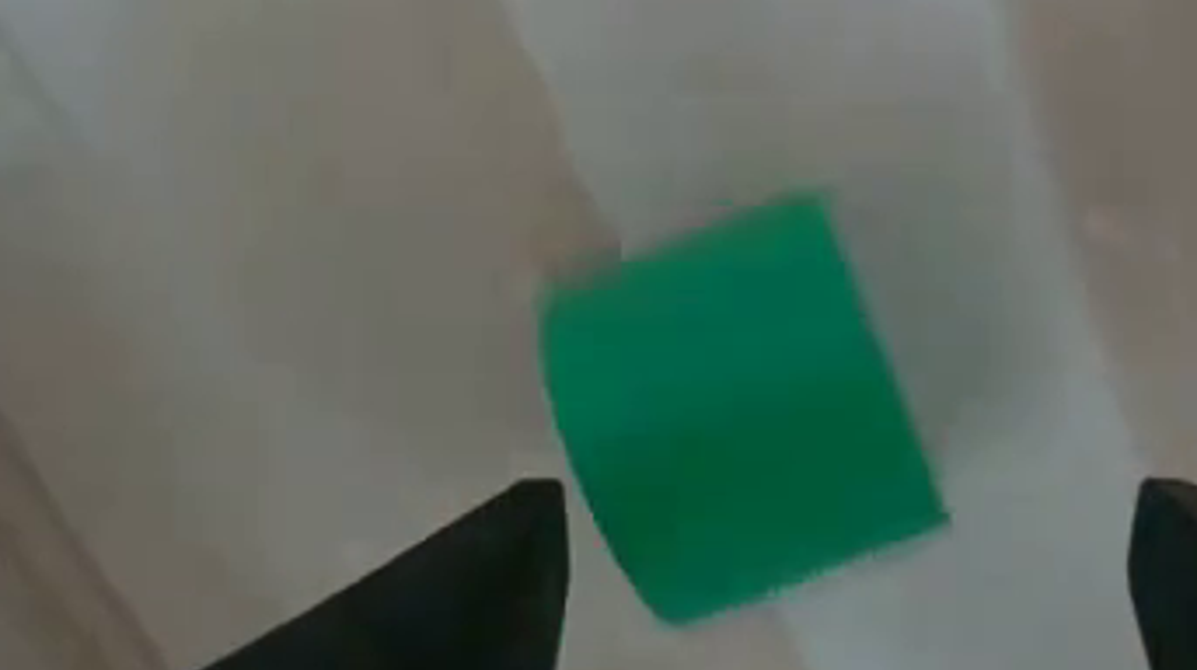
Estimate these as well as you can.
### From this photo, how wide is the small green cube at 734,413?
Best guess: 1in.

